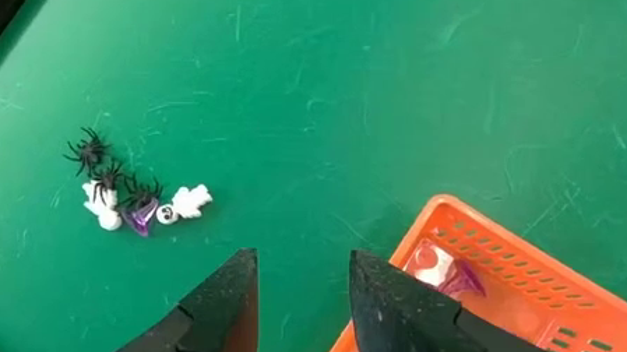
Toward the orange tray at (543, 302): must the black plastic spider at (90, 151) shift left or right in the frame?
Right.
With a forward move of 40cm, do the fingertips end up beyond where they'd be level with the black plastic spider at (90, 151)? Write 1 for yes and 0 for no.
1
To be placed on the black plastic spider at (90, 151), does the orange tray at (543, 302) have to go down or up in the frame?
Up.
